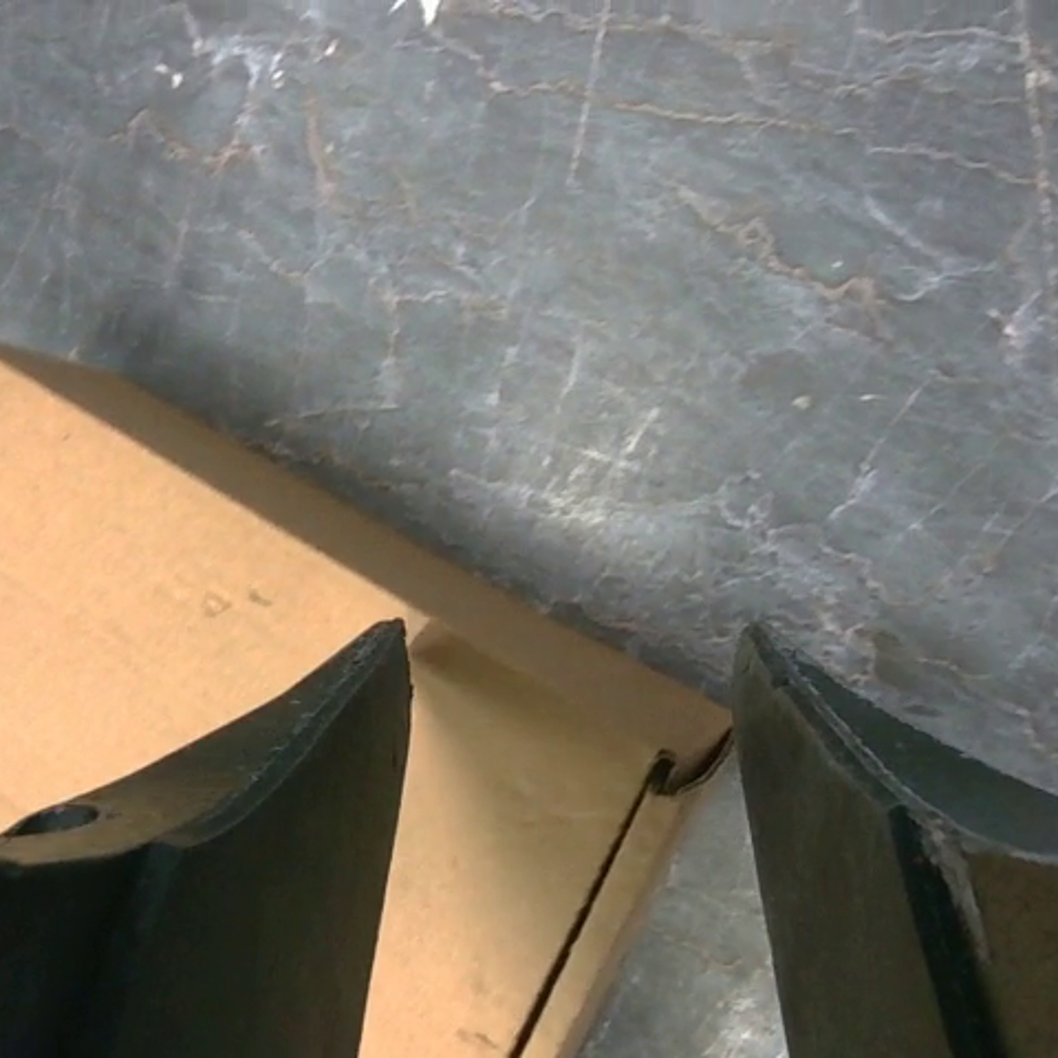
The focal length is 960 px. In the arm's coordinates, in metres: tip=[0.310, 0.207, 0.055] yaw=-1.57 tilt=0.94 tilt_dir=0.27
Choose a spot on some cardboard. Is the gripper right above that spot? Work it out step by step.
Cardboard: at (113, 578)
Going straight down, the gripper lands at: (653, 614)
Offset right in the picture ≈ -0.090 m
Offset up in the picture ≈ 0.009 m
Picture right, in the arm's axes = (cos(yaw), sin(yaw)) = (cos(-1.57), sin(-1.57)) = (0.001, -1.000)
Picture up, in the arm's axes = (-sin(yaw), cos(yaw)) = (1.000, 0.001)
Move = offset right · picture right + offset up · picture up = -0.090 · (0.001, -1.000) + 0.009 · (1.000, 0.001) = (0.009, 0.090) m
Target = tip + move = (0.310, 0.207) + (0.009, 0.090) = (0.319, 0.297) m
Distance to move = √(0.009² + 0.090²) = 0.090 m
Lined up (within 0.02 m)? 0.090 ≥ 0.02, so no
